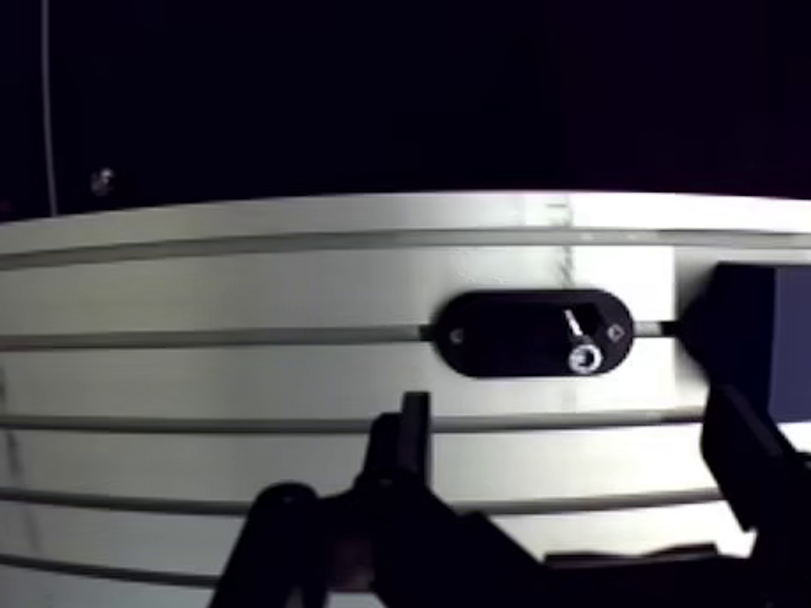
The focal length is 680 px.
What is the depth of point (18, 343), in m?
0.359
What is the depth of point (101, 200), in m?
0.346
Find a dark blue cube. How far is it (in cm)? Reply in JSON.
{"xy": [801, 340], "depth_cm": 29.2}
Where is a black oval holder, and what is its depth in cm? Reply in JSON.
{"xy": [534, 333], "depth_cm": 34.6}
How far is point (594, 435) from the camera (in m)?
0.368
